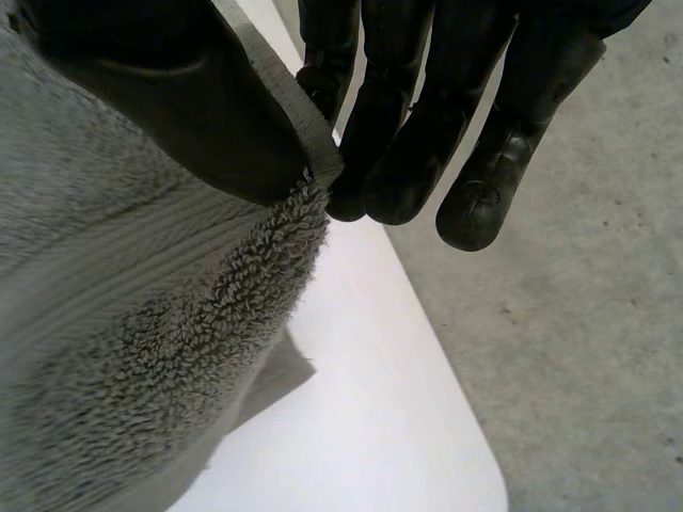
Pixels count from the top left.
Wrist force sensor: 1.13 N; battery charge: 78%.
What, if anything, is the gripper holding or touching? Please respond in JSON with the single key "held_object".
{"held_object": "grey towel"}
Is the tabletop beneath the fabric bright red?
No, the tabletop is white.
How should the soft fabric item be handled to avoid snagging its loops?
Grip it gently and avoid dragging it.
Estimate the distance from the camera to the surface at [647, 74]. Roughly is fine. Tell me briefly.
The camera is 18 inches from the surface at [647, 74].
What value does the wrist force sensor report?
The wrist force sensor reports 1.13 N.
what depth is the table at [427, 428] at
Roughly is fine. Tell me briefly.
The camera is 19 inches from the table at [427, 428].
